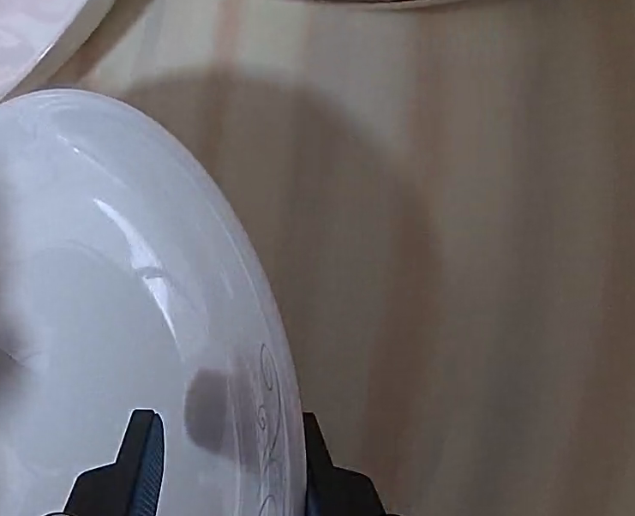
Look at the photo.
The depth gap between pixel (231, 484) and the farther pixel (419, 92) is 38 millimeters.
The image puts pixel (382, 417) at a depth of 148 millimeters.
From the lens, pixel (575, 180) is about 137 millimeters away.
